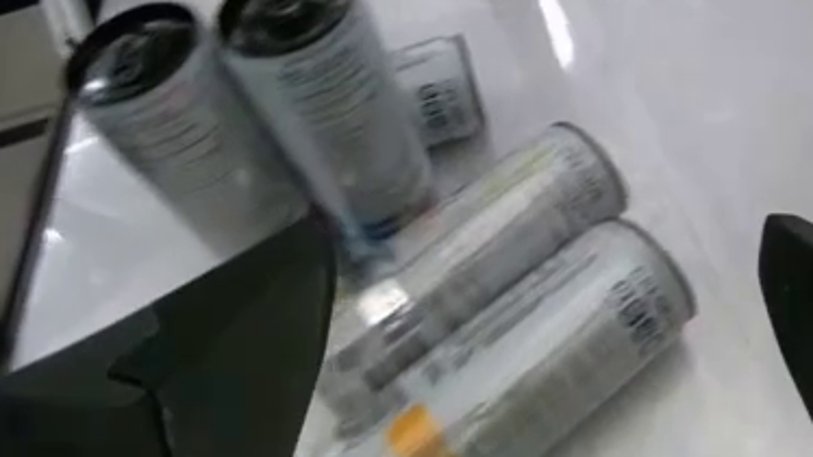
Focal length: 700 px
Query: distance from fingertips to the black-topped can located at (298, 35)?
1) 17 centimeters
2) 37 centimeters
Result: 1
